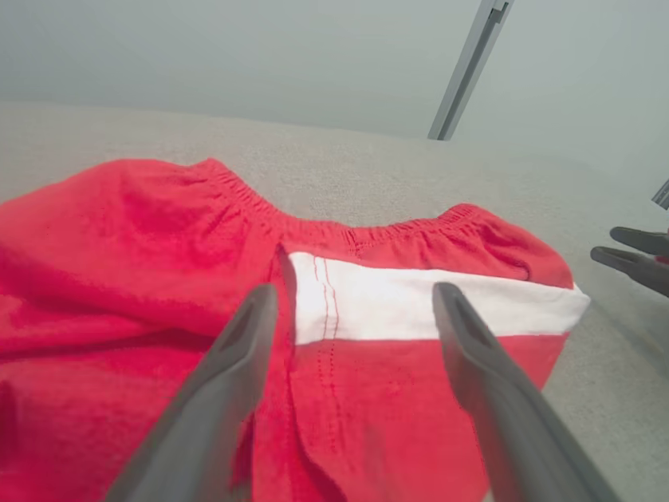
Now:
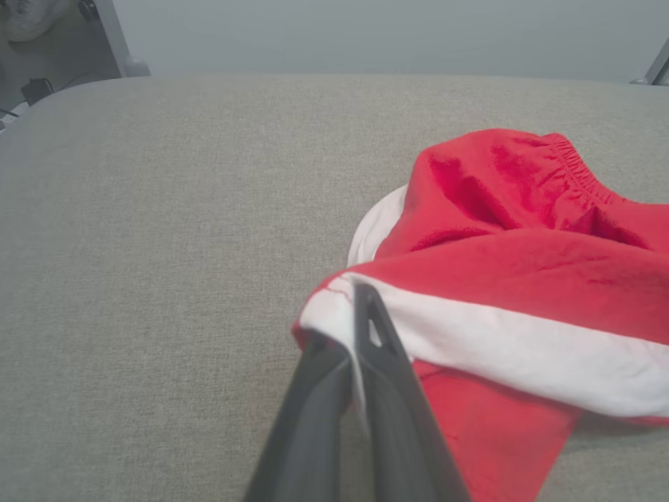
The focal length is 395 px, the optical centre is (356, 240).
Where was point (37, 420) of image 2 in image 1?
out of view
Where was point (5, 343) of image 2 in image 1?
out of view
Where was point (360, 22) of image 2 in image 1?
[104, 55]
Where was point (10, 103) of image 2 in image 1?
out of view
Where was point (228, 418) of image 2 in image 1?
out of view
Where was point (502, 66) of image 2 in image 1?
[286, 118]
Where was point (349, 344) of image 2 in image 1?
moved
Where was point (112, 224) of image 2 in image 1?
out of view
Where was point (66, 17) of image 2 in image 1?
out of view
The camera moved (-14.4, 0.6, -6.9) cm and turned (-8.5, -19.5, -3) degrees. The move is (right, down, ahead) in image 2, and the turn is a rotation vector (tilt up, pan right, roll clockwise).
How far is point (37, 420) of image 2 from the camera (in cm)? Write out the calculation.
In image 1: out of view, so can't triangulate
Depth ≈ 18.3 cm
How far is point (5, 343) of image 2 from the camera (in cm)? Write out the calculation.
In image 1: out of view, so can't triangulate
Depth ≈ 20.6 cm
